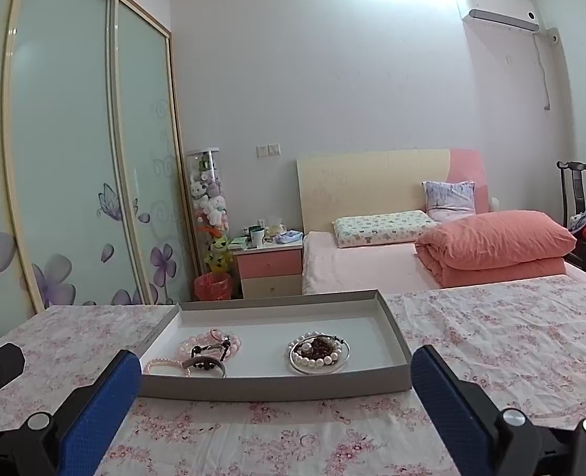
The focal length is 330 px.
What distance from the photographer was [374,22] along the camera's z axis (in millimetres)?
2129

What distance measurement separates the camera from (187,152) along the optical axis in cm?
235.5

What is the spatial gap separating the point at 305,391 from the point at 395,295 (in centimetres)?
29.8

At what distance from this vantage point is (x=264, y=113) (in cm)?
233.5

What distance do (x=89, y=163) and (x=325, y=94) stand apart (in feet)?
5.619

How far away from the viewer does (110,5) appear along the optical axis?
1.333 m

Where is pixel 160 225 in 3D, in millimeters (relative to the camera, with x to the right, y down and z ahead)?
(-863, -87, 2013)

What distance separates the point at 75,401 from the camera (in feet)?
0.218

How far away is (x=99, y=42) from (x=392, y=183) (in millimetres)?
2148

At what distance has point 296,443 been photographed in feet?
0.806

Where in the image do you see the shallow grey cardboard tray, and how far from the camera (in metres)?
(277, 386), 0.298 metres

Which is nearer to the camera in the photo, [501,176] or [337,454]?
[337,454]

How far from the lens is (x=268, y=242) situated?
7.421 ft

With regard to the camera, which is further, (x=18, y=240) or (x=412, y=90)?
(x=412, y=90)

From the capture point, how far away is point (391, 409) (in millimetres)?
273

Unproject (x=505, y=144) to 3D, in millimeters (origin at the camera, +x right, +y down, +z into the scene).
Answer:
(1807, -817, 2250)

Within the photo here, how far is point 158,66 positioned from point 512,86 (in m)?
2.913

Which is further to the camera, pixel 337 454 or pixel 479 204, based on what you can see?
pixel 479 204
